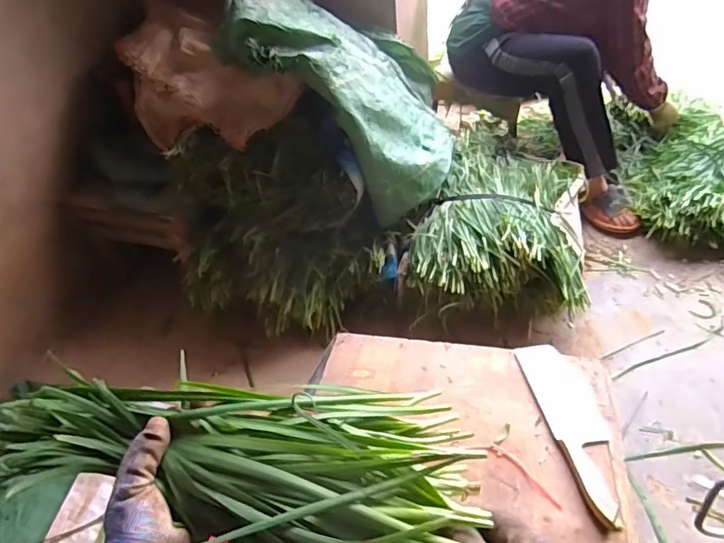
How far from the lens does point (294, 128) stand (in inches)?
43.88

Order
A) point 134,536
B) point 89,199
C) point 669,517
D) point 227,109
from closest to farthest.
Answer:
point 134,536
point 669,517
point 227,109
point 89,199

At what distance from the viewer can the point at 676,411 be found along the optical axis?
41.66 inches

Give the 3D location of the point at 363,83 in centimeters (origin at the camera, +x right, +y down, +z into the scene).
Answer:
(0.3, -39.3, 107.5)

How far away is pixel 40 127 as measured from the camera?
1.216 meters

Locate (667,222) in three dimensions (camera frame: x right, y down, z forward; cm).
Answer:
(80.4, -13.0, 135.9)

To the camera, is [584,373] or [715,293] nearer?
[584,373]

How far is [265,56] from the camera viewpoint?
992 mm

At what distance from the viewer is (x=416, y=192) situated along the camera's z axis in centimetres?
117.8

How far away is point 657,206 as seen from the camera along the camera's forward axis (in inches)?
54.81

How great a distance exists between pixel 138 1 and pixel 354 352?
1136mm

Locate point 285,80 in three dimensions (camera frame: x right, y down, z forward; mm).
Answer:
(-164, -406, 1091)

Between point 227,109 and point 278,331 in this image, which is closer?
point 227,109

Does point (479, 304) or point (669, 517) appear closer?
point (669, 517)

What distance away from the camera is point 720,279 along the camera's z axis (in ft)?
4.220

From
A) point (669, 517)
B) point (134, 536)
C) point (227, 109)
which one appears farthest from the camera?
point (227, 109)

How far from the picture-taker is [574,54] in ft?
4.441

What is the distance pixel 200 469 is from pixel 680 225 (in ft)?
4.464

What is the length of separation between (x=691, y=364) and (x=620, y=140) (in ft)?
3.155

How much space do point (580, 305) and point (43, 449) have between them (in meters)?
1.037

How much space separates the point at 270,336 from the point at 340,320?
0.574 ft

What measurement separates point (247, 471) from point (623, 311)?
1112mm

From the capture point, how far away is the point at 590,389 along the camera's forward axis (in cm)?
76.8
